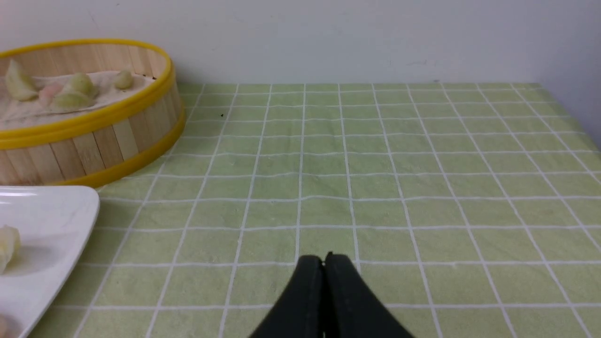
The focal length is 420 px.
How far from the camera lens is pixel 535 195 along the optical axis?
384 mm

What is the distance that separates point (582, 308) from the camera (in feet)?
0.932

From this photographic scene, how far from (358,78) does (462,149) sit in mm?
206

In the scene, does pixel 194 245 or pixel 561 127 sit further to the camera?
pixel 561 127

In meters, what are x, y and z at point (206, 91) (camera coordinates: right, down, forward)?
(-0.143, -0.119, 0.594)

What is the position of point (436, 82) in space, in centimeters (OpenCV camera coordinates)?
(17.9, -13.2, 59.9)

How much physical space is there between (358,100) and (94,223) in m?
0.350

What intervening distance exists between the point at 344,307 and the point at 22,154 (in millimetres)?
383

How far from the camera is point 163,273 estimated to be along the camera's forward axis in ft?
1.046

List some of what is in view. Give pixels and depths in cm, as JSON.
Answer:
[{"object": "plate", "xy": [57, 211], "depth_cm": 36.2}, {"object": "basket", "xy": [94, 141], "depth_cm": 39.1}]

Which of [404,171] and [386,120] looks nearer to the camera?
[404,171]

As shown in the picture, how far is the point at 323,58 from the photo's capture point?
58.5 cm

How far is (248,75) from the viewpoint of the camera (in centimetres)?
60.4

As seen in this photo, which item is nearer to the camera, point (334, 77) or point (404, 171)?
point (404, 171)

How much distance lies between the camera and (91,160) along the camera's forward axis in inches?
15.67

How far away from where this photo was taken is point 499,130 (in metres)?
0.483

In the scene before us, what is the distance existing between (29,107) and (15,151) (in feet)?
0.530

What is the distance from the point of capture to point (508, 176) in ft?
1.346
